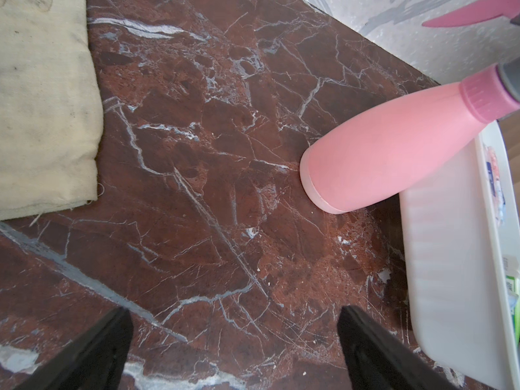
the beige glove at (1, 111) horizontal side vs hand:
left
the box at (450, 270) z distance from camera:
7 in
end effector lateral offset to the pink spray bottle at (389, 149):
4 in right
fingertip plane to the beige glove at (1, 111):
4 in
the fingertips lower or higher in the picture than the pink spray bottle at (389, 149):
lower
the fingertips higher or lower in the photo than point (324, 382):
higher
